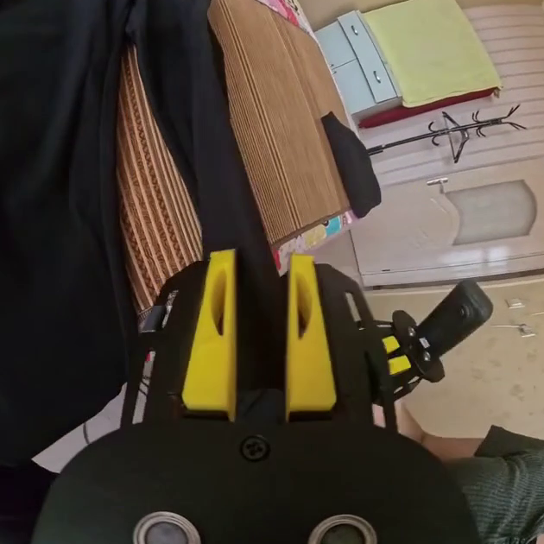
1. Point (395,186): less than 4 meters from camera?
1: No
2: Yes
2: Yes
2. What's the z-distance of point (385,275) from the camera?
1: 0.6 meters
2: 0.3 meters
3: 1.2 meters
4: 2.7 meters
4: 2.7 meters
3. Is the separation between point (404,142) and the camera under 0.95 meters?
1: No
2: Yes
1: No
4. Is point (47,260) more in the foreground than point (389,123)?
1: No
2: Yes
2: Yes
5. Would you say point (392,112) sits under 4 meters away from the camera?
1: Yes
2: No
1: Yes
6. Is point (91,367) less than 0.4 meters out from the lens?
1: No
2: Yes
2: Yes
